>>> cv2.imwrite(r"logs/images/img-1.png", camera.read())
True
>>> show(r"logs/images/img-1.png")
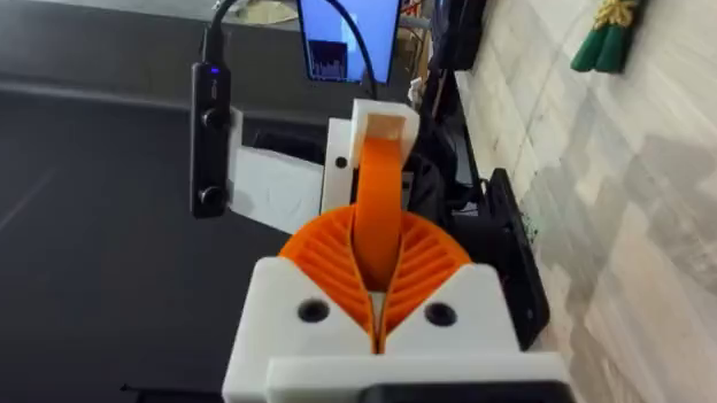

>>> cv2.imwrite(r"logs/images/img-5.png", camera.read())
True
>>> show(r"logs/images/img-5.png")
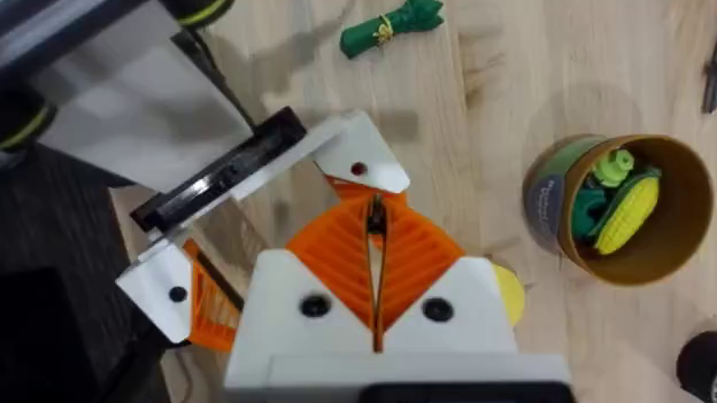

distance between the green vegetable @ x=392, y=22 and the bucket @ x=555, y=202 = 8.8 in
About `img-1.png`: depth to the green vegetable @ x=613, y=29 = 10.8 in
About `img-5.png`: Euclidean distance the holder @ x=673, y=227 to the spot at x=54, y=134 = 19.1 in
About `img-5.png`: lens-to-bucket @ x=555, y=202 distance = 14.9 in
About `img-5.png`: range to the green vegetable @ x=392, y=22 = 15.2 in
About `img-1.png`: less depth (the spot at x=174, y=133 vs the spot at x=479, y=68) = the spot at x=479, y=68
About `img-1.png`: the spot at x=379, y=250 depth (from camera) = 5.7 in
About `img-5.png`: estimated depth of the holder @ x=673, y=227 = 15.9 in
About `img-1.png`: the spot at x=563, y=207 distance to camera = 13.7 in
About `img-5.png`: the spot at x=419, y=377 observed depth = 4.1 in
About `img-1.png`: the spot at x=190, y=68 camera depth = 133.6 in
